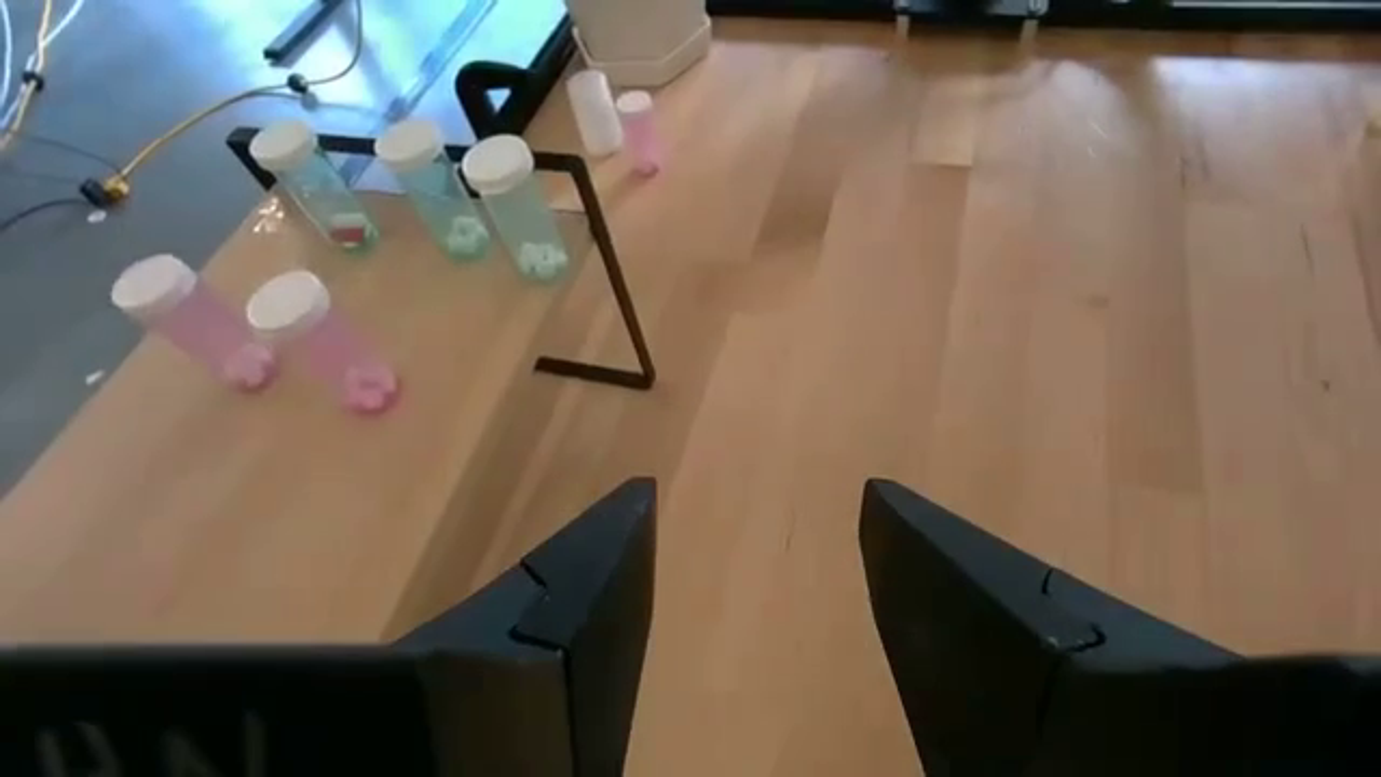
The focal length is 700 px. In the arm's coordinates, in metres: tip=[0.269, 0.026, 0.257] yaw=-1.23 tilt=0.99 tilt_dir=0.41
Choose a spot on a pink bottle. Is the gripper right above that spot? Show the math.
Pink bottle: pixel (160, 292)
Spot straight below the gripper: (780, 776)
Error right in the picture ≈ -0.219 m
Error up in the picture ≈ 0.134 m
Picture right, in the arm's axes = (cos(yaw), sin(yaw)) = (cos(-1.23), sin(-1.23)) = (0.334, -0.942)
Picture up, in the arm's axes = (-sin(yaw), cos(yaw)) = (0.942, 0.334)
Move = error right × picture right + error up × picture up = -0.219 × (0.334, -0.942) + 0.134 × (0.942, 0.334) = (0.053, 0.251) m
Goal = tip + move = (0.269, 0.026) + (0.053, 0.251) = (0.322, 0.277) m
Distance to move = √(0.053² + 0.251²) = 0.257 m
Lined up (within 0.02 m)? 0.257 ≥ 0.02, so no
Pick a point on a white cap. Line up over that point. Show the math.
White cap: pixel (497, 165)
Spot straight below the gripper: (780, 776)
Error right in the picture ≈ -0.094 m
Error up in the picture ≈ 0.183 m
Picture right, in the arm's axes = (cos(yaw), sin(yaw)) = (cos(-1.23), sin(-1.23)) = (0.334, -0.942)
Picture up, in the arm's axes = (-sin(yaw), cos(yaw)) = (0.942, 0.334)
Move = error right × picture right + error up × picture up = -0.094 × (0.334, -0.942) + 0.183 × (0.942, 0.334) = (0.141, 0.150) m
Goal = tip + move = (0.269, 0.026) + (0.141, 0.150) = (0.410, 0.176) m
Distance to move = √(0.141² + 0.150²) = 0.206 m
Lined up to begin with (within 0.02 m)? 0.206 ≥ 0.02, so no
